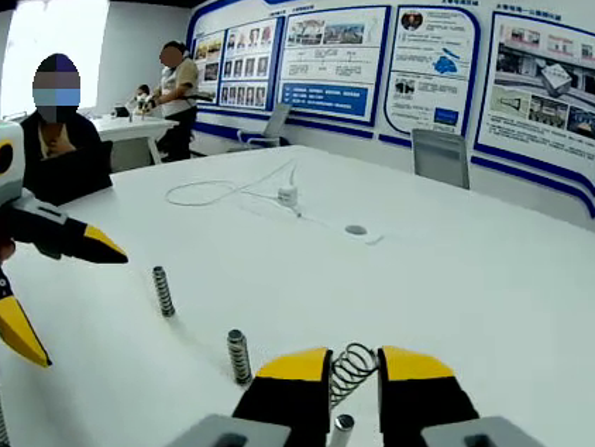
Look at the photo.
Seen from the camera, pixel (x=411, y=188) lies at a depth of 84.3 centimeters.
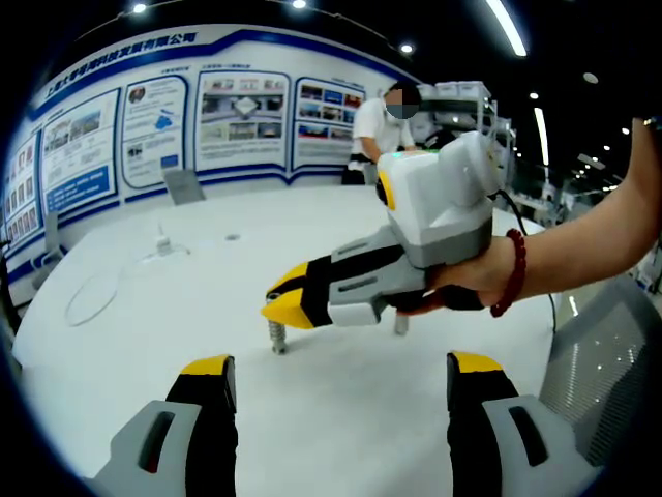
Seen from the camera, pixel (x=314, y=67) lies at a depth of 180.2 centimeters.
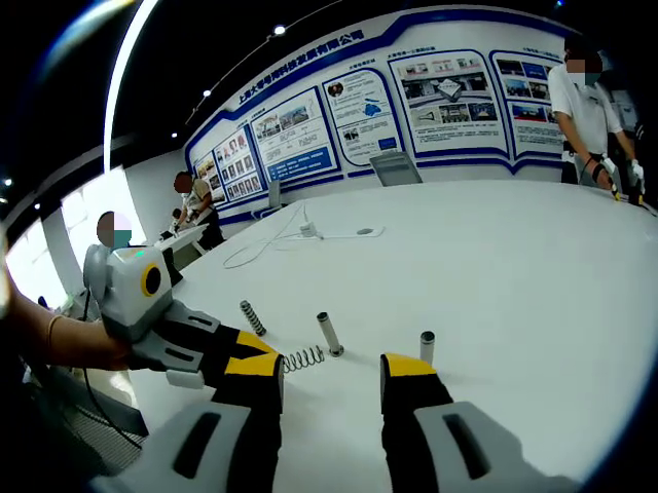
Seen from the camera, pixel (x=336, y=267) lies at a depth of 41.4 centimeters.
